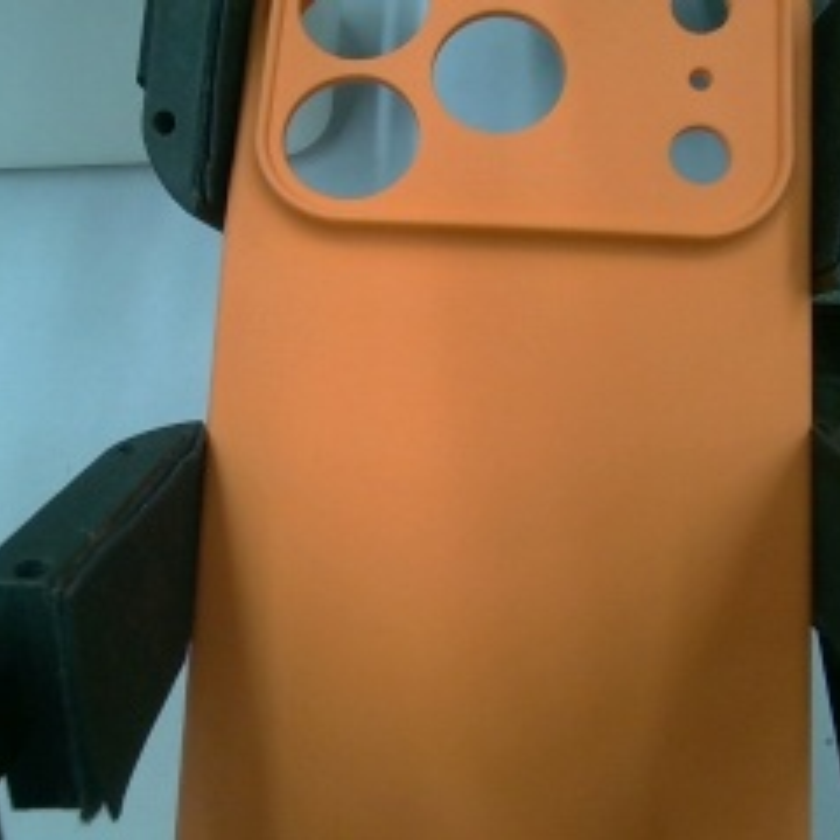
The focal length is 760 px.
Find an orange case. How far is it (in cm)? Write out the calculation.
Position in the image: (502, 642)
Edges: (211, 420), (806, 420)
Size in pixels = 806 - 211 = 595 px
True size ≈ 7.1 cm
Distance from the camera = focal length × true size / size in pixels = 760 × 7.1 / 595 = 9.1 cm
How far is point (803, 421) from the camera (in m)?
0.09
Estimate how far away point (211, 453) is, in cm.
8.7
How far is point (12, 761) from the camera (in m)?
0.06
